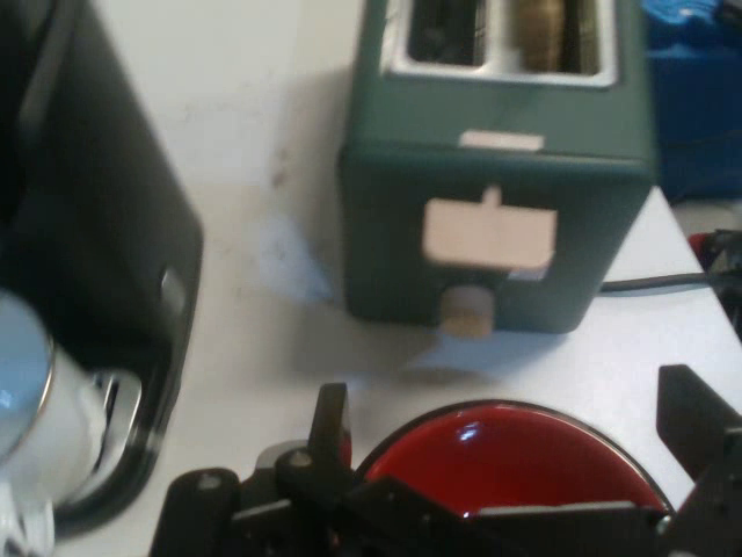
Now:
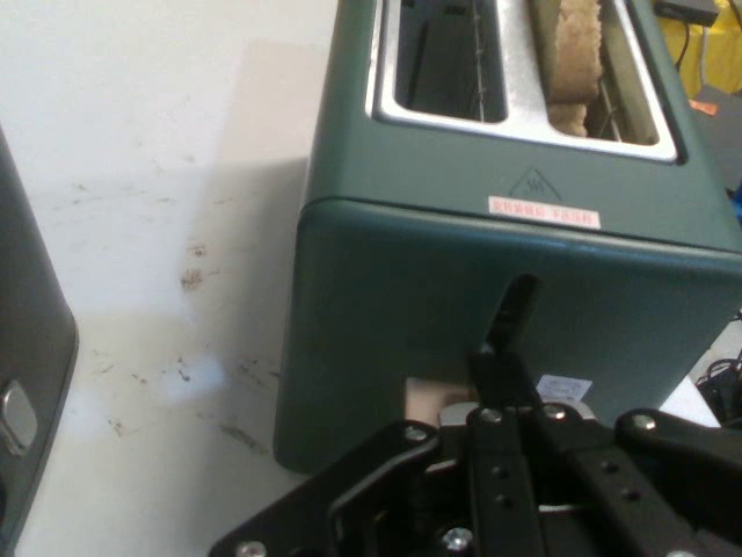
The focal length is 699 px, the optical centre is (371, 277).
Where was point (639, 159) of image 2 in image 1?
[584, 88]
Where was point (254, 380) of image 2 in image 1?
[331, 255]
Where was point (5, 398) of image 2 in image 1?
[163, 280]
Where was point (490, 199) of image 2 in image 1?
[466, 133]
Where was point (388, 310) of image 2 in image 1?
[406, 212]
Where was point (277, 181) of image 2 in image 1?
[341, 88]
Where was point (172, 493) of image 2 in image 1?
[279, 336]
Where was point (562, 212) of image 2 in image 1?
[515, 139]
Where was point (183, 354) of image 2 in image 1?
[278, 238]
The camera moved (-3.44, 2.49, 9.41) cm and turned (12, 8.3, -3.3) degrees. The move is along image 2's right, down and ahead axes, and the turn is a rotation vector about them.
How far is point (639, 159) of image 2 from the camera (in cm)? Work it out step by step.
In image 1: (584, 88)
Lens distortion: small
Without the rotation = (584, 88) rotated by (-12, -8.3, 3.3) degrees = (478, 251)
Shift in x = 478 - 639 = -161 px
Pixels from centre = 478 - 371 = 107 px
Depth = (focal length * move right - pixels from centre * move ahead) / shift = (699 * (-3.44) - 107 * 9.41) / (-161) = (-2404.56 - 1006.87) / (-161) = -3411.43 / (-161) = 21.2 cm
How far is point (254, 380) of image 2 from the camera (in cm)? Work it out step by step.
In image 1: (331, 255)
Lens distortion: small
Without the rotation = (331, 255) rotated by (-12, -8.3, 3.3) degrees = (223, 399)
Shift in x = 223 - 254 = -31 px
Pixels from centre = 223 - 371 = -148 px
Depth = (focal length * move right - pixels from centre * move ahead) / shift = (699 * (-3.44) - (-148) * 9.41) / (-31) = (-2404.56 - (-1392.68)) / (-31) = -1011.88 / (-31) = 32.6 cm
